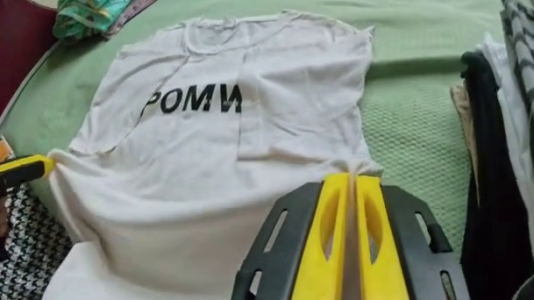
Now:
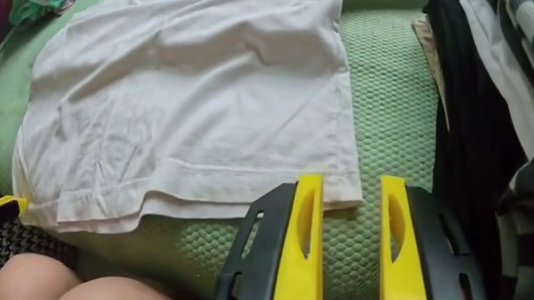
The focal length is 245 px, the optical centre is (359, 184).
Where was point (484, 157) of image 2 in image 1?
[505, 244]
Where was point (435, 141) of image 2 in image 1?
[466, 214]
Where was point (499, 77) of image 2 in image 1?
[523, 185]
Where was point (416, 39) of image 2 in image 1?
[454, 107]
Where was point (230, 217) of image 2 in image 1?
hidden
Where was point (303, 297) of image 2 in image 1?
moved
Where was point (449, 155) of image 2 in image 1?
[477, 231]
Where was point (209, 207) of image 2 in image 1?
hidden
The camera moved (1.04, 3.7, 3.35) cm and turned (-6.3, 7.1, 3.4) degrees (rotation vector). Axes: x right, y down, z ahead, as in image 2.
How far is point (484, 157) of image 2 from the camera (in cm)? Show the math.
Match in image 1: (505, 244)
Lens distortion: too large to triangulate
Depth ≈ 14.3 cm
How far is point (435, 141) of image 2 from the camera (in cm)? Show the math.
Match in image 1: (466, 214)
Lens distortion: too large to triangulate
Depth ≈ 21.7 cm
